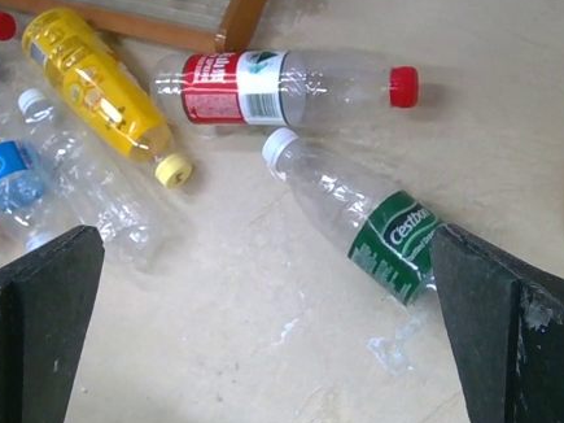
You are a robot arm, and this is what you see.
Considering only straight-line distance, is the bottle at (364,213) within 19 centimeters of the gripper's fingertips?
no
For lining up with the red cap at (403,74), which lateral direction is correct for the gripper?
right
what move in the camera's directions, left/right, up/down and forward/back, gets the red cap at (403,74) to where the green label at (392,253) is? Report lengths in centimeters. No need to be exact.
2 centimeters left; 13 centimeters down; 5 centimeters back
